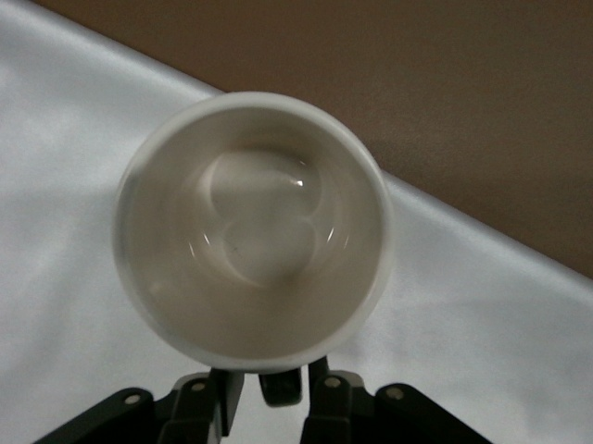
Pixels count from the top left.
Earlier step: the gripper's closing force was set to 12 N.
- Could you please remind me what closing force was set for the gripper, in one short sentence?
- The gripper's closing force was set to 12 N.
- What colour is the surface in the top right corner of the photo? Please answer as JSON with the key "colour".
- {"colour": "brown"}
- Is the white mug at x=249, y=232 less than 10 in from the camera? Write 1 for yes and 0 for no.
- 1
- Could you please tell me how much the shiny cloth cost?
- I'm afraid I can't tell the cloth's price from a photo.
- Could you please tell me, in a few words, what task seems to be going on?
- Gripping or handling a mug.
